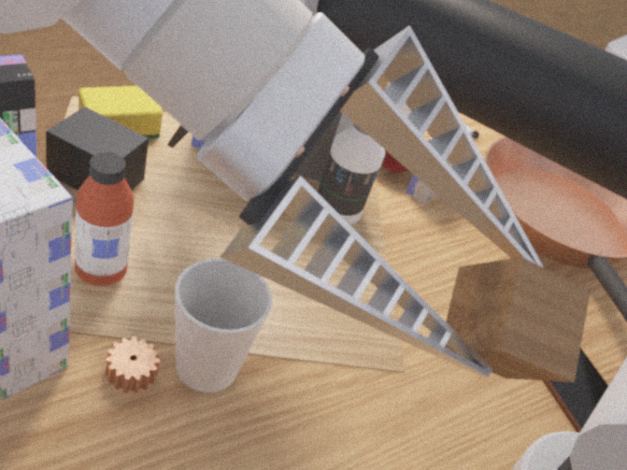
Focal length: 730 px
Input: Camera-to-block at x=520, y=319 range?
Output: approximately 305 mm
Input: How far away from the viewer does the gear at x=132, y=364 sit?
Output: approximately 624 mm
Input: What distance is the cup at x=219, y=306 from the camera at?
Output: approximately 656 mm
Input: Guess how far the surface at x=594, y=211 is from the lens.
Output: approximately 999 mm
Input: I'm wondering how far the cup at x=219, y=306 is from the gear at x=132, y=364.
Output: approximately 91 mm
